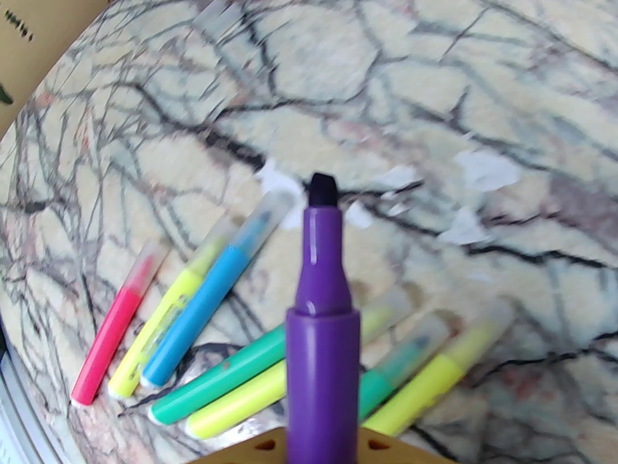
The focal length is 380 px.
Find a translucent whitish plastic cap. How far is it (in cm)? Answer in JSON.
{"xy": [393, 306], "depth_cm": 17.2}
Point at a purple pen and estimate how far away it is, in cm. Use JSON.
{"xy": [323, 320], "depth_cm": 6.3}
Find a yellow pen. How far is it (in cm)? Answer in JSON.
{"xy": [123, 384], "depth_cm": 18.6}
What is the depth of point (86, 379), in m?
0.19
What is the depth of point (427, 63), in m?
0.22
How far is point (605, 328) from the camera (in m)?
0.14
